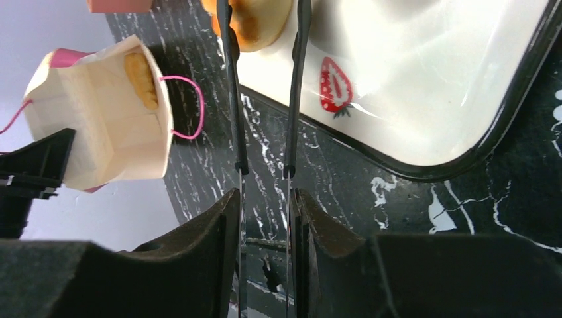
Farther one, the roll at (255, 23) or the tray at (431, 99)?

The roll.

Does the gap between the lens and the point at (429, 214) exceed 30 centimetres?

No.

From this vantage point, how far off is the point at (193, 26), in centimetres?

36.7 centimetres.

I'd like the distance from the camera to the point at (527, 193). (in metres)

0.132 metres.

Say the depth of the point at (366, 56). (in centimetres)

17.7 centimetres.

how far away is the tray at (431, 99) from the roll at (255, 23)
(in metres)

0.131 metres.

